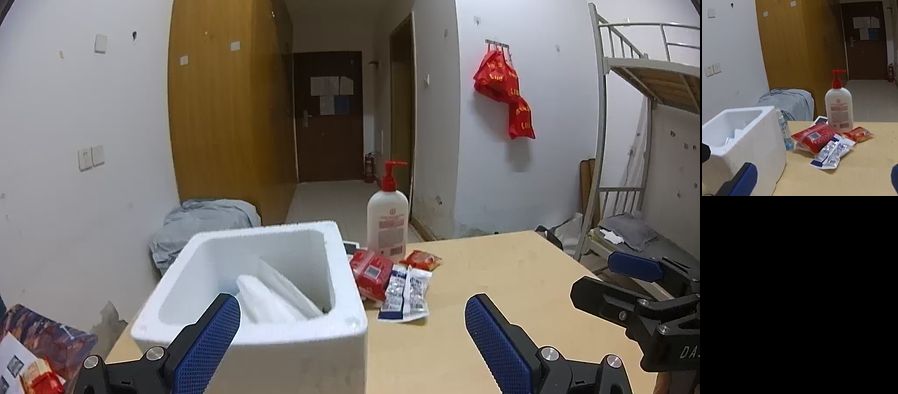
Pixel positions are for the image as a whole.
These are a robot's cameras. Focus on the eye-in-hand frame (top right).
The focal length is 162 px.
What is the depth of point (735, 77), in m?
1.378
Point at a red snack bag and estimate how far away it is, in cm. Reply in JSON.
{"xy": [814, 137], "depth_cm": 42.8}
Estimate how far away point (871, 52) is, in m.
3.680
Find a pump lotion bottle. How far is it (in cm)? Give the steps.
Location: (839, 107)
Edges: (825, 103), (852, 100)
Size in the image = √((852 − 825)² + (103 − 100)²) = 27 px
Real size ≈ 8.2 cm
Depth = focal length × real size / size in the image = 162 × 8.2 / 27 = 49.2 cm
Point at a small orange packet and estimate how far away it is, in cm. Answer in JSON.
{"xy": [860, 135], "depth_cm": 45.1}
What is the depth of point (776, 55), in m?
1.708
